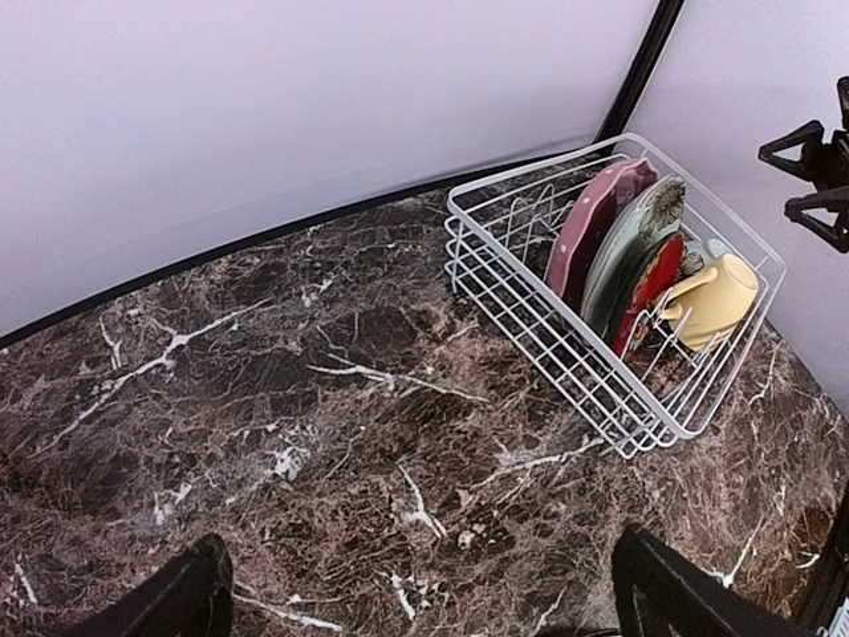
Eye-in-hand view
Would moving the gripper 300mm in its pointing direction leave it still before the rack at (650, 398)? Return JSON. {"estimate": false}
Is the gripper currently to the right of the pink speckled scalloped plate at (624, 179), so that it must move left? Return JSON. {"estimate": false}
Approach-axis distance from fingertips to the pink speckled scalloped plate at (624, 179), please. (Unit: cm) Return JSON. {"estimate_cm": 33.7}
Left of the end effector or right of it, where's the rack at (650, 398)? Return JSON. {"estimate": "right"}
